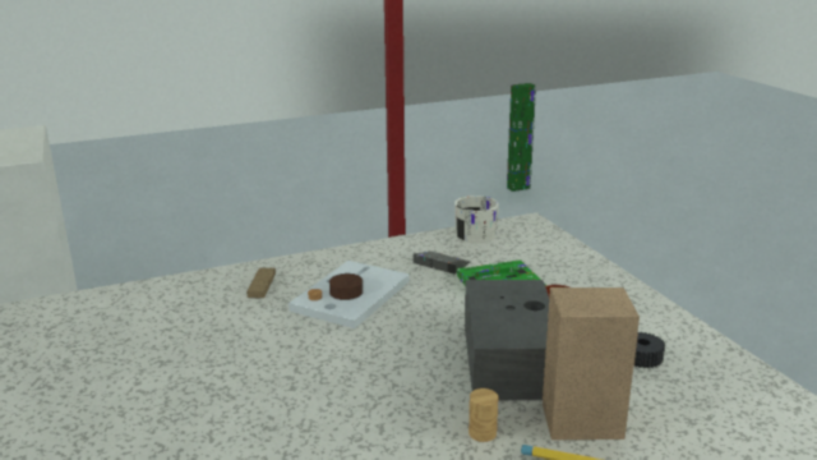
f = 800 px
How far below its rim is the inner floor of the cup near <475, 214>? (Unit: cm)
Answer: 4.5
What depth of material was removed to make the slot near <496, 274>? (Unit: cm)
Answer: 0.7
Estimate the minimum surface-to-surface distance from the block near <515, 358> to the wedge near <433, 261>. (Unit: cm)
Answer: 13.6
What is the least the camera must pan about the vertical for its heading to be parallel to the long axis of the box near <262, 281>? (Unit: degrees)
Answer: 3
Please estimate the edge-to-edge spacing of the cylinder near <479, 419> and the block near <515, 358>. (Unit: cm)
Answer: 3.9
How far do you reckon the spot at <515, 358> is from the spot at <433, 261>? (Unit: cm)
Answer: 31.3
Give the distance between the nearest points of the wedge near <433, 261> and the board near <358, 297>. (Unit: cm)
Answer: 5.0
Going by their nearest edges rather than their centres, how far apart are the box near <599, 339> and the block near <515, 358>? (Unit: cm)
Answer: 0.9
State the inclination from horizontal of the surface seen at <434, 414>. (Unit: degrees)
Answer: 0
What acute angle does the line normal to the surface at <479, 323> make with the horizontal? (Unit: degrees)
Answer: 89
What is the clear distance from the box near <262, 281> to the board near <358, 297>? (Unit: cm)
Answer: 4.7
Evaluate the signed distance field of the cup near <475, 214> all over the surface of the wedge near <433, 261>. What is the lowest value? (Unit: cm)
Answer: 5.3
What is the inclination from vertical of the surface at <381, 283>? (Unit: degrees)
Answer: 90
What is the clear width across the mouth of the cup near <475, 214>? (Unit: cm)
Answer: 5.7
